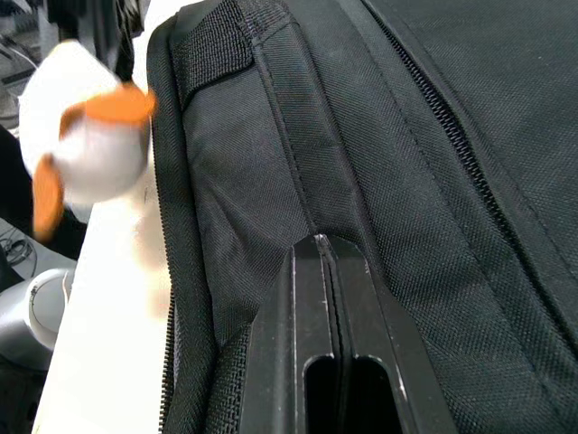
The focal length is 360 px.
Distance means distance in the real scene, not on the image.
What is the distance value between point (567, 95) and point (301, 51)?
85 mm

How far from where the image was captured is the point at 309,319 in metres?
0.063

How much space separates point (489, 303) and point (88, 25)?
0.533ft

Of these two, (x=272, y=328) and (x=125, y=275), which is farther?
(x=125, y=275)

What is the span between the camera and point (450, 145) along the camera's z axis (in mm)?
99

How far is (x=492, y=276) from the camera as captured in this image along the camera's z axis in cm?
8.4

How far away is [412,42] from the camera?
0.403 ft

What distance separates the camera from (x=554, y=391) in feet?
0.235

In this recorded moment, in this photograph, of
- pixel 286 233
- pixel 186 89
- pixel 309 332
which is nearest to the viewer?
pixel 309 332

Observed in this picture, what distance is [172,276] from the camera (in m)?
0.107

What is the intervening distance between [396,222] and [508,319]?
34 millimetres

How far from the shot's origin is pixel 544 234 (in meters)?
0.085

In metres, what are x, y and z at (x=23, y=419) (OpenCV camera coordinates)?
(-0.206, 0.159, 0.273)

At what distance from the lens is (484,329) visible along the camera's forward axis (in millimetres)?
80

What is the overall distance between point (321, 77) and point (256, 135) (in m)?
0.030

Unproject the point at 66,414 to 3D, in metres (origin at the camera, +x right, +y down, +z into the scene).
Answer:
(-0.106, 0.096, 0.168)

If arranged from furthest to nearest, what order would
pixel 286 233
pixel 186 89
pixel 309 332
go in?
1. pixel 186 89
2. pixel 286 233
3. pixel 309 332

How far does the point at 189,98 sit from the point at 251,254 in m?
0.077

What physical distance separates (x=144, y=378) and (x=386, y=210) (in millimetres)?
143

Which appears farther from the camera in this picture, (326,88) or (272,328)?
(326,88)

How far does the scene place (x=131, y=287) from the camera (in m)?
0.192

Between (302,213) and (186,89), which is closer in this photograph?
(302,213)

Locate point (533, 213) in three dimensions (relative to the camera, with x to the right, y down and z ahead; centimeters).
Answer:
(6.1, 0.0, 8.8)
